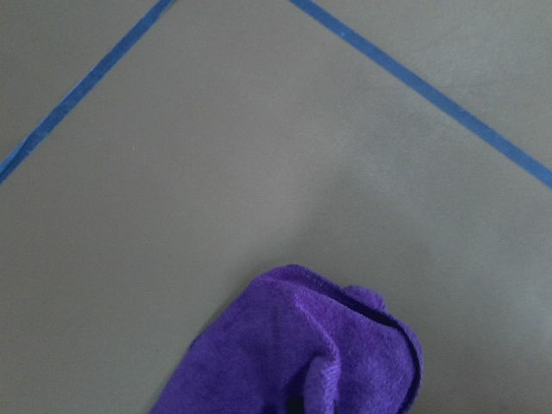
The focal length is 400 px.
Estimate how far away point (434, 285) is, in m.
0.253
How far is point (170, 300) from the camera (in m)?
0.249
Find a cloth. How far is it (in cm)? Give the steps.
Position in the image: (349, 368)
Opposite edges: (196, 339), (416, 339)
Size in pixels = 416 - 196 = 220 px
Real size ≈ 13.1 cm
Distance = focal length · real size / size in pixels = 400 · 13.1 / 220 = 23.8 cm
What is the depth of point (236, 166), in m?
0.264
